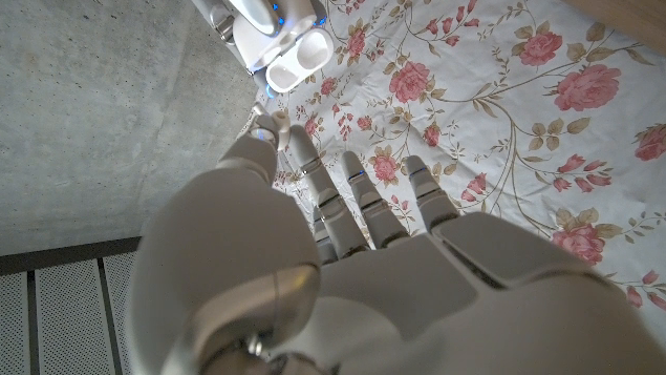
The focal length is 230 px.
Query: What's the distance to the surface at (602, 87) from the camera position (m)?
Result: Seen from the camera, the surface at (602, 87) lies at a depth of 0.343 meters.
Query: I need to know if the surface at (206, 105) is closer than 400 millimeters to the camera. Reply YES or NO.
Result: NO
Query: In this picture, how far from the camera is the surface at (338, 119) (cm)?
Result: From the viewpoint of this photo, the surface at (338, 119) is 64.1 centimeters away.
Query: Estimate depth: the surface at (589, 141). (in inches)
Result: From the lens, the surface at (589, 141) is about 13.8 inches away.
